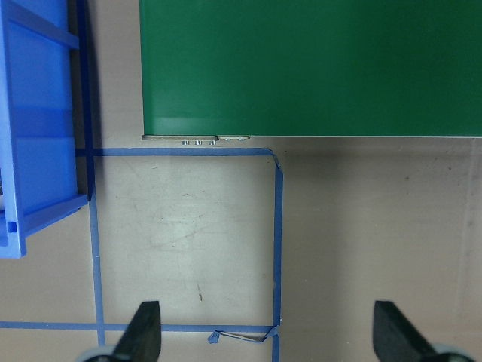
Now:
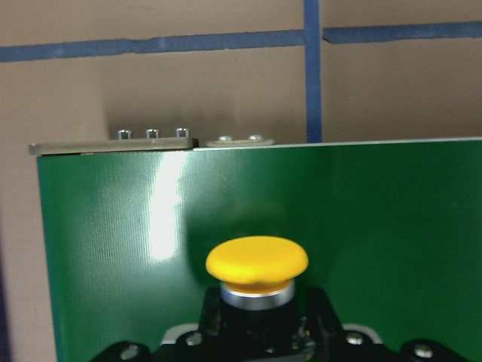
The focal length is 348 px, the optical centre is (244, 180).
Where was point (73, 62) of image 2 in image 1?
out of view
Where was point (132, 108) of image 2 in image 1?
out of view
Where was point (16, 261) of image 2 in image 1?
[106, 70]
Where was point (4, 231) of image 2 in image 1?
[100, 52]
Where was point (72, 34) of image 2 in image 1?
out of view
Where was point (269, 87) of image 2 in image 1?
out of view
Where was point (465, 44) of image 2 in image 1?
out of view
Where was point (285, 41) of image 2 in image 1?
out of view
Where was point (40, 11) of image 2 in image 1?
out of view
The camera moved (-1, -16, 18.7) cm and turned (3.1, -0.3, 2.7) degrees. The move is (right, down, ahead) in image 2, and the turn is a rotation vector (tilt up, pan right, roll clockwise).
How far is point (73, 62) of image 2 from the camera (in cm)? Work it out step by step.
Match in image 1: out of view, so can't triangulate
Depth ~ 23.1 cm
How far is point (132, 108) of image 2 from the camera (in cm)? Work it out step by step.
Match in image 1: out of view, so can't triangulate
Depth ~ 23.3 cm
